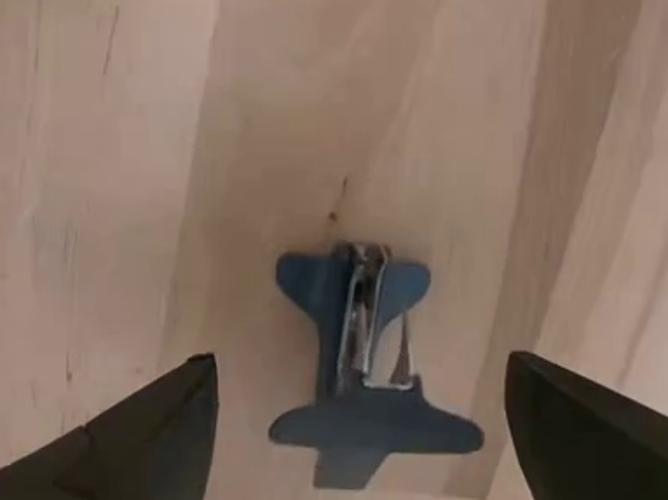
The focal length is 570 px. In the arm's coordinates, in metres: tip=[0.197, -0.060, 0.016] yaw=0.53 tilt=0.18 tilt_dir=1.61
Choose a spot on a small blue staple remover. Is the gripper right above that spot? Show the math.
Small blue staple remover: at (360, 368)
Where the gripper would land: (348, 339)
Error right in the picture ≈ 0.004 m
Error up in the picture ≈ -0.008 m
Picture right, in the arm's axes = (cos(yaw), sin(yaw)) = (cos(0.53), sin(0.53)) = (0.863, 0.506)
Picture up, in the arm's axes = (-sin(yaw), cos(yaw)) = (-0.506, 0.863)
Move = error right × picture right + error up × picture up = 0.004 × (0.863, 0.506) + (-0.008) × (-0.506, 0.863) = (0.008, -0.005) m
Goal = tip + move = (0.197, -0.060) + (0.008, -0.005) = (0.205, -0.065) m
Distance to move = √(0.008² + (-0.005)²) = 0.009 m
Lined up (within 0.02 m)? 0.009 < 0.02, so yes
